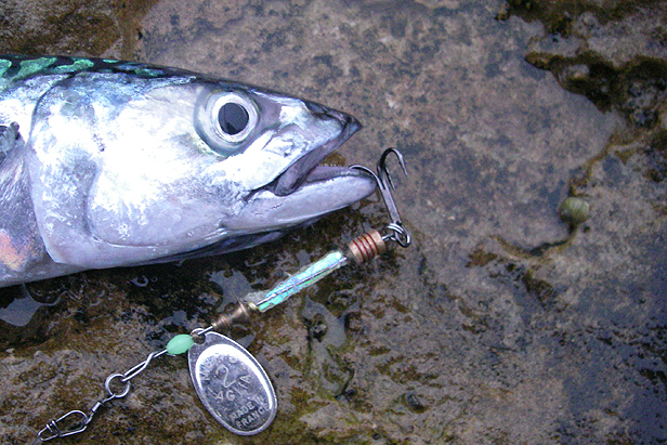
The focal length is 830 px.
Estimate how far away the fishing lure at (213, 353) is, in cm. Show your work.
Edges: (46, 440), (396, 149)
True span ≈ 9.6 cm
Span in pixels = √((396 − 46)² + (440 − 149)²) = 455 px
Distance from the camera = focal length × true span / span in pixels = 830 × 9.6 / 455 = 17.5 cm
